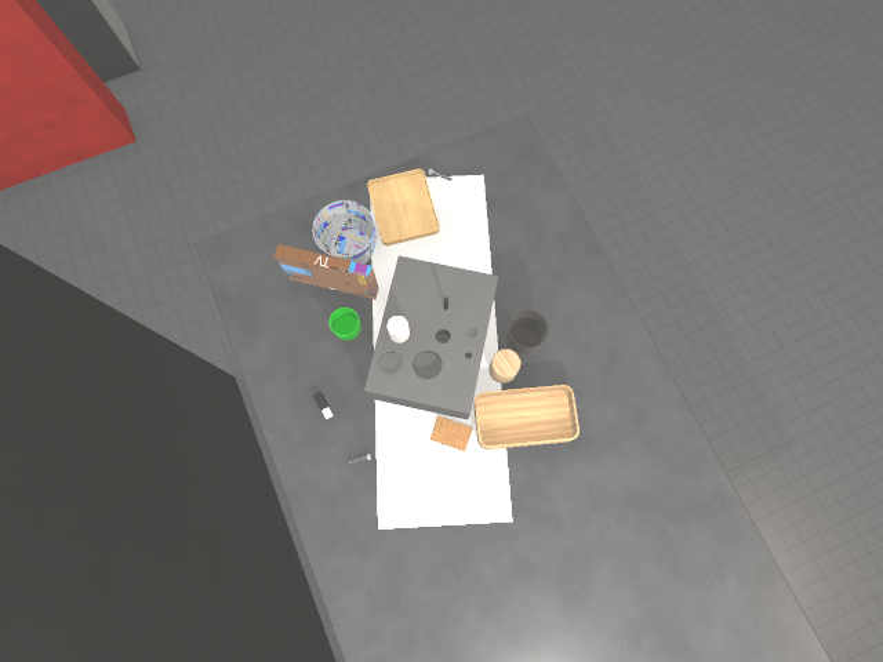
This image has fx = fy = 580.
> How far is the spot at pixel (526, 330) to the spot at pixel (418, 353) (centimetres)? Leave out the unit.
19
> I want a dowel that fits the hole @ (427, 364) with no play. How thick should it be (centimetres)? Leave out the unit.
4
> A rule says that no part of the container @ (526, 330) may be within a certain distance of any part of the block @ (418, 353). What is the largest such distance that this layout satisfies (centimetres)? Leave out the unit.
3
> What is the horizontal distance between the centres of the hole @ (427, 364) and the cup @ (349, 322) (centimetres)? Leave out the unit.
15
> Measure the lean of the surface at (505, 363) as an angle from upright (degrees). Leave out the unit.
90
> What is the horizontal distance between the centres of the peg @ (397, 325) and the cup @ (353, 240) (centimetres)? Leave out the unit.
19
